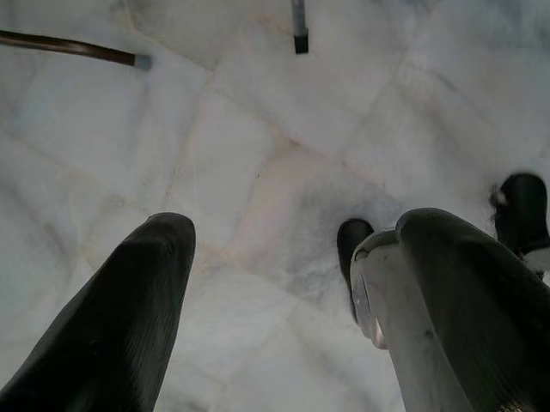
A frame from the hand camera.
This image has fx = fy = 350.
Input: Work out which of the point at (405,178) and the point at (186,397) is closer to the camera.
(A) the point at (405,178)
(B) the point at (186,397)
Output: (A) the point at (405,178)
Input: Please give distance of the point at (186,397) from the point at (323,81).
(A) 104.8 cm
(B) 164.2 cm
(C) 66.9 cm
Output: (C) 66.9 cm
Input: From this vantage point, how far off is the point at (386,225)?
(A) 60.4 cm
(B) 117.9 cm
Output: (A) 60.4 cm
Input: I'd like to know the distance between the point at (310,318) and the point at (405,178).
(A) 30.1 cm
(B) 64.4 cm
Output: (A) 30.1 cm
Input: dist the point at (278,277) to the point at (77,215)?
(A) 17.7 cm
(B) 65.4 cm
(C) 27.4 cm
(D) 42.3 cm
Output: (D) 42.3 cm
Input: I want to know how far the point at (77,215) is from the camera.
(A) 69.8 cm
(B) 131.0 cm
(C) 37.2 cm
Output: (A) 69.8 cm
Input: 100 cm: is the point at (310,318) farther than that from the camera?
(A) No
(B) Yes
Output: (A) No
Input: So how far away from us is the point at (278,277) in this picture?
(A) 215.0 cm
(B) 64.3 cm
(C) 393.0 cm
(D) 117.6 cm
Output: (B) 64.3 cm
